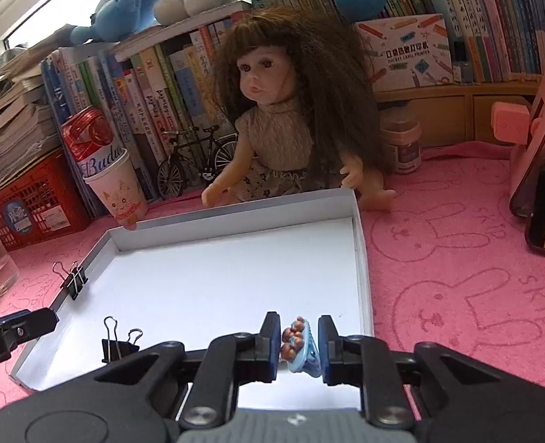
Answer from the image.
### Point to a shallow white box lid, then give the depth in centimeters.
<231, 215>, 34.0 cm

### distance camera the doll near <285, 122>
Roughly 34.3 cm

